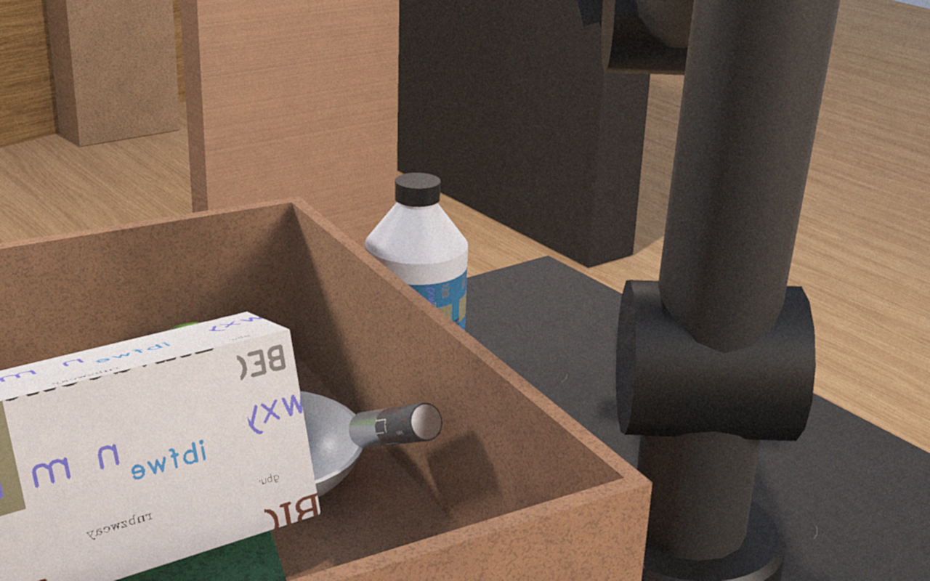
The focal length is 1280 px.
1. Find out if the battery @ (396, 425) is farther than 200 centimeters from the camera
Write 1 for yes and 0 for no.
0
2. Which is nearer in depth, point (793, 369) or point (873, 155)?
point (793, 369)
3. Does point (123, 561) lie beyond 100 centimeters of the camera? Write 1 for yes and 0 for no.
0
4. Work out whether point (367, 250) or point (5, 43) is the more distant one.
point (5, 43)
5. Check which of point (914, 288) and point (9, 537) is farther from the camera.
point (914, 288)
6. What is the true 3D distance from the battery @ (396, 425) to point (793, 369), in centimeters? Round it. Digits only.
22
